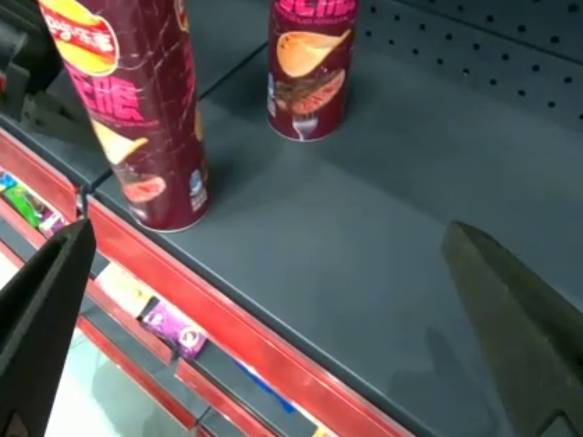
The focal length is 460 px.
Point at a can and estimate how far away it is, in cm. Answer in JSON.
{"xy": [312, 22], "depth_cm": 29.6}
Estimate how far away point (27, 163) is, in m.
0.41
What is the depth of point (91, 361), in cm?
121.5
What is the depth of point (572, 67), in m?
0.35
